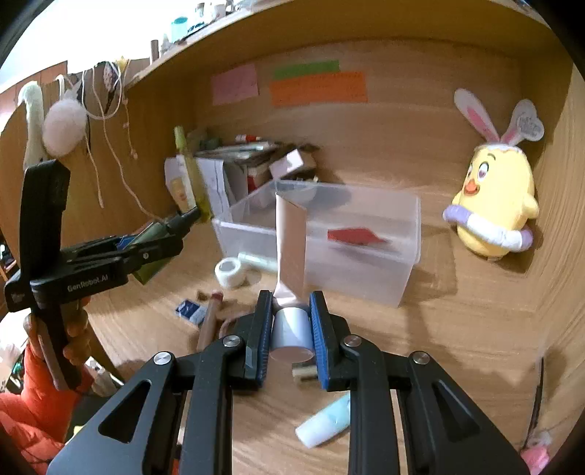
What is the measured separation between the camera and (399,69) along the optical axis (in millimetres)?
277

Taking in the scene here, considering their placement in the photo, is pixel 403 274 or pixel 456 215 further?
pixel 456 215

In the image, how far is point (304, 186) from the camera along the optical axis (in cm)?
38.2

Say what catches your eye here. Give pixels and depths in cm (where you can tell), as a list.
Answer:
- brown pencil-like stick [208, 322]: 22.9 cm
- pale pink squeeze tube [290, 249]: 13.3 cm
- red packet [354, 235]: 31.6 cm
- white tape roll [231, 272]: 28.4 cm
- small blue packet [190, 311]: 25.5 cm
- clear plastic bin [365, 277]

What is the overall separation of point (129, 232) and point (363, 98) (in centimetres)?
59.6

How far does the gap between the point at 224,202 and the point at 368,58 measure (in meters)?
0.401

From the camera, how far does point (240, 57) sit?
0.362 m

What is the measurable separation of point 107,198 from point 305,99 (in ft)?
1.597

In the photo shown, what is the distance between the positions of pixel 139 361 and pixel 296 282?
22.9 cm

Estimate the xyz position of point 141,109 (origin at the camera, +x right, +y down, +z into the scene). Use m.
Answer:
(-0.360, -0.327, 0.392)

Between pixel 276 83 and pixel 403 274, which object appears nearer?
pixel 403 274

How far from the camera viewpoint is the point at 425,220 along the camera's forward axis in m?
0.373

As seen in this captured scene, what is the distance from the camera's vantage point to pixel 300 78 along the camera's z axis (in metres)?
0.373

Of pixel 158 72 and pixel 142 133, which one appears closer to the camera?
pixel 158 72

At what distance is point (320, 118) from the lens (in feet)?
1.337

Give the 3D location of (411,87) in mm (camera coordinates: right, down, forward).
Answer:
(219, -276, 287)

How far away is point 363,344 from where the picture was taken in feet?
0.243

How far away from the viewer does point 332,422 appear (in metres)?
0.129
